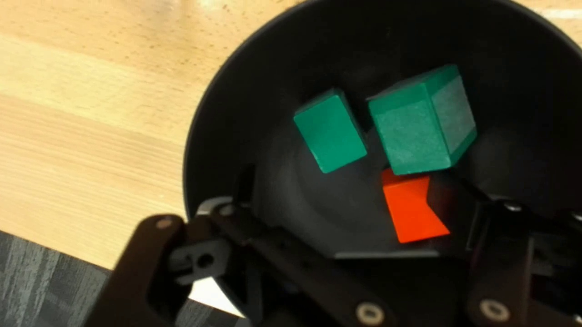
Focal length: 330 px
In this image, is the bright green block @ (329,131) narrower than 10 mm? no
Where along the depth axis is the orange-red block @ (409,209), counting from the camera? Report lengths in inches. 6.9
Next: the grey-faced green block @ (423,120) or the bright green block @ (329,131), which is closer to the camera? grey-faced green block
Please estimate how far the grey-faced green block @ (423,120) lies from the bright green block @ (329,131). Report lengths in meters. 0.048
